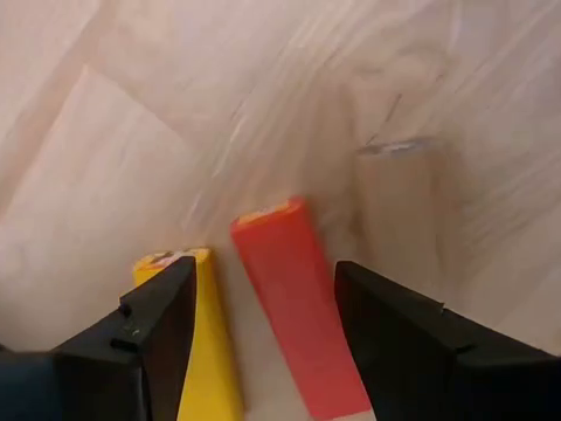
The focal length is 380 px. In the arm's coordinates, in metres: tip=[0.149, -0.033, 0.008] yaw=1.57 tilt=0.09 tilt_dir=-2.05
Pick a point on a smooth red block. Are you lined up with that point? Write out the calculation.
Smooth red block: pixel (299, 306)
Spot straight below the gripper: (268, 277)
Error right in the image ≈ 0.009 m
Error up in the image ≈ -0.009 m
Image right, in the arm's axes = (cos(yaw), sin(yaw)) = (cos(1.57), sin(1.57)) = (0.001, 1.000)
Image up, in the arm's axes = (-sin(yaw), cos(yaw)) = (-1.000, 0.001)
Move = error right × image right + error up × image up = 0.009 × (0.001, 1.000) + (-0.009) × (-1.000, 0.001) = (0.009, 0.009) m
Target = tip + move = (0.149, -0.033) + (0.009, 0.009) = (0.158, -0.024) m
Distance to move = √(0.009² + 0.009²) = 0.013 m
Lined up (within 0.02 m)? 0.013 < 0.02, so yes
